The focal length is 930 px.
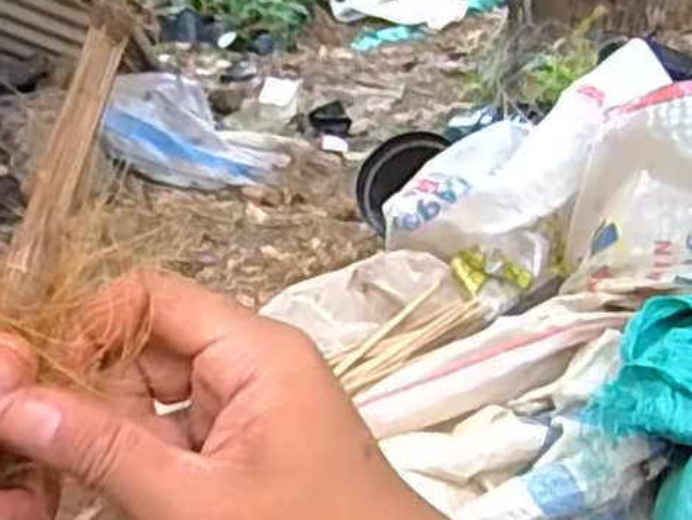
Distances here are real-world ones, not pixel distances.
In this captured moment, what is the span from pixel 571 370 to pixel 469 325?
0.517ft

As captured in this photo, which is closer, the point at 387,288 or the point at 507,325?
the point at 507,325

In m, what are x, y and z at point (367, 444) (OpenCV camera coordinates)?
(0.007, 0.056, 0.283)

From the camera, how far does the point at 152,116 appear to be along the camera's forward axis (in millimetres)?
2216

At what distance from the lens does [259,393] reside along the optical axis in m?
0.275

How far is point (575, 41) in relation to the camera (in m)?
1.896

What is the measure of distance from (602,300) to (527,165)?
0.219 meters

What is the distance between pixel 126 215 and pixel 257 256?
52.9 cm

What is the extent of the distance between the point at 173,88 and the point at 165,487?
2.112 meters

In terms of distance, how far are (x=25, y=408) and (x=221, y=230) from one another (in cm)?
151.9

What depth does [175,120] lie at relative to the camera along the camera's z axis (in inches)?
87.39

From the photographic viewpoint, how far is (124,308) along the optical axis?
0.280 meters

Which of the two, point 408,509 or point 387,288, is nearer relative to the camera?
point 408,509

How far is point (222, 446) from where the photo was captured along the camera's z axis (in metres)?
0.280

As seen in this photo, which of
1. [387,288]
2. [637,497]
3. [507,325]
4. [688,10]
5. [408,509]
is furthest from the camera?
[688,10]

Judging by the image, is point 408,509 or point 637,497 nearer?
point 408,509

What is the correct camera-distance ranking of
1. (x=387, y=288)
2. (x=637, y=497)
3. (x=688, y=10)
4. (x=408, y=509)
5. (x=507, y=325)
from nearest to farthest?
(x=408, y=509) → (x=637, y=497) → (x=507, y=325) → (x=387, y=288) → (x=688, y=10)

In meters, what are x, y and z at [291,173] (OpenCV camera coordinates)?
(-0.125, -0.205, 2.254)

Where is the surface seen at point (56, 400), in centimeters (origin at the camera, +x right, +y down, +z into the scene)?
(-8.0, 4.0, 27.3)

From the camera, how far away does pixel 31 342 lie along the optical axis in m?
0.276

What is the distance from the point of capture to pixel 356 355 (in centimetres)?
101.7

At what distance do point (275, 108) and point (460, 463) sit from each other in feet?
7.313

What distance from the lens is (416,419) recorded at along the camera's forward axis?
2.922 ft
